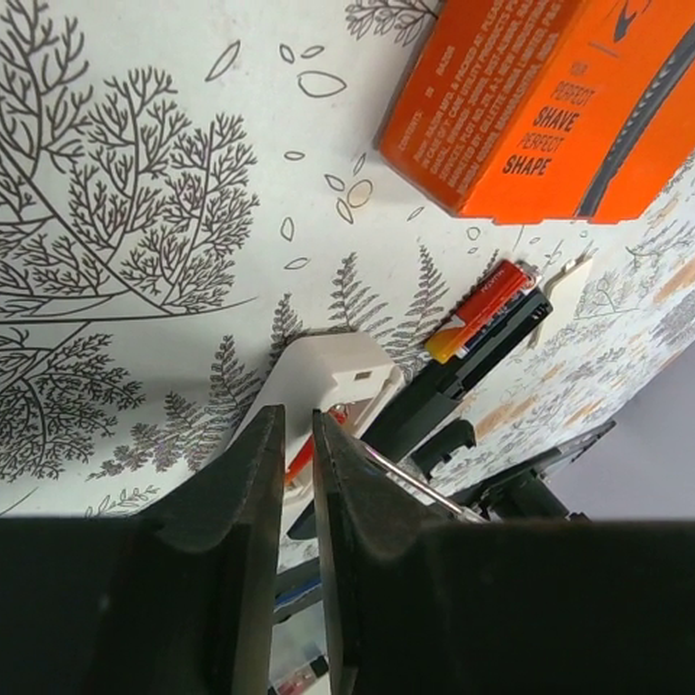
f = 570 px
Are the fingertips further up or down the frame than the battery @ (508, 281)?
In the frame, the fingertips appear further down.
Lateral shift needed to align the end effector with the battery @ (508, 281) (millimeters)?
It's 73 mm to the right.
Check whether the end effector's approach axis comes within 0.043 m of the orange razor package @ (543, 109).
No.
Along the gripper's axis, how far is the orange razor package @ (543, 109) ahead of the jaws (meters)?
It's 0.017 m.
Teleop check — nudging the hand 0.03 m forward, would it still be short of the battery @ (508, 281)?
Yes.
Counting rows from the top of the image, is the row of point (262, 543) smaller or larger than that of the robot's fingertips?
The row number is larger for point (262, 543).
